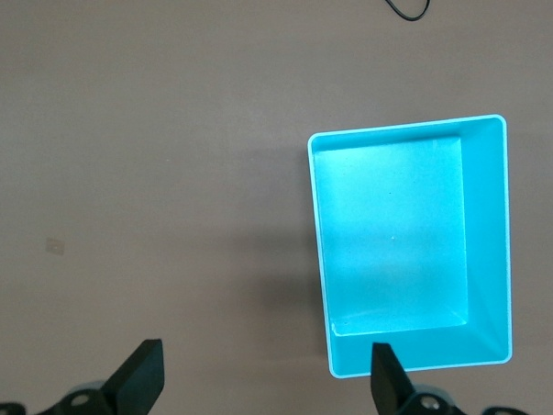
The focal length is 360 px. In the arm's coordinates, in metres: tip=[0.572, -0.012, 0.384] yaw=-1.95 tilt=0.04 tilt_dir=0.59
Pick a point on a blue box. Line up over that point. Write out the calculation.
Blue box: pixel (413, 215)
Going straight down, the gripper lands at: (291, 236)
Error right in the image ≈ 0.186 m
Error up in the image ≈ 0.031 m
Image right, in the arm's axes = (cos(yaw), sin(yaw)) = (cos(-1.95), sin(-1.95)) = (-0.370, -0.929)
Image up, in the arm's axes = (-sin(yaw), cos(yaw)) = (0.929, -0.370)
Move = error right × image right + error up × image up = 0.186 × (-0.370, -0.929) + 0.031 × (0.929, -0.370) = (-0.040, -0.184) m
Target = tip + move = (0.572, -0.012) + (-0.040, -0.184) = (0.532, -0.196) m
Length of the move = √((-0.040)² + (-0.184)²) = 0.188 m
Already lined up (within 0.02 m)? 0.188 ≥ 0.02, so no
